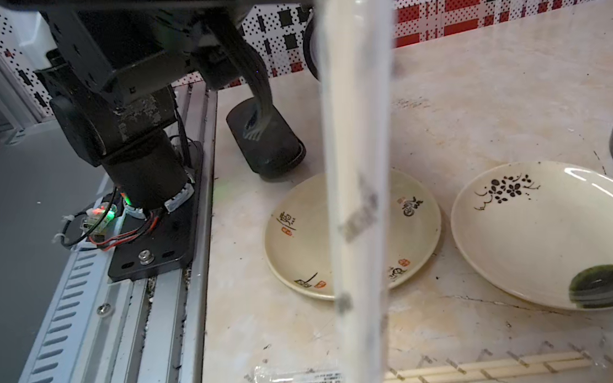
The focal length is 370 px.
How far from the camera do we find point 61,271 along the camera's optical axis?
14.49 inches

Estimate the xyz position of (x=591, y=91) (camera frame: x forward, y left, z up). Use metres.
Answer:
(0.427, -0.350, 0.115)

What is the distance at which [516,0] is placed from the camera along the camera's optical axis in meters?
0.669

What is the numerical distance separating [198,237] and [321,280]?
0.139m

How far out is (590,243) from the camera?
260 millimetres

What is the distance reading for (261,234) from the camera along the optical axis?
351 millimetres

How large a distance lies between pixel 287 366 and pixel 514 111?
0.376m

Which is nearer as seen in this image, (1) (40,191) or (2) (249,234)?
(2) (249,234)

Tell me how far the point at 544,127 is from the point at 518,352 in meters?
0.274

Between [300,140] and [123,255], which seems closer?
[123,255]

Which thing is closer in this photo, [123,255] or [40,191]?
[123,255]

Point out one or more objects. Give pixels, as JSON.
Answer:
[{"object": "sleeve", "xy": [352, 139]}]

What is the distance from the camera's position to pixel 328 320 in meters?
0.263

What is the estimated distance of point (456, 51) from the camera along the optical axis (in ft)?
1.931

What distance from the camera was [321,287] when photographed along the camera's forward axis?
0.920 ft

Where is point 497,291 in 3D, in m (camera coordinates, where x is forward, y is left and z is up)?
(0.250, -0.140, -0.068)

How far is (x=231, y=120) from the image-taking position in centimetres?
48.8

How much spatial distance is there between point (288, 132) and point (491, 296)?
267 mm
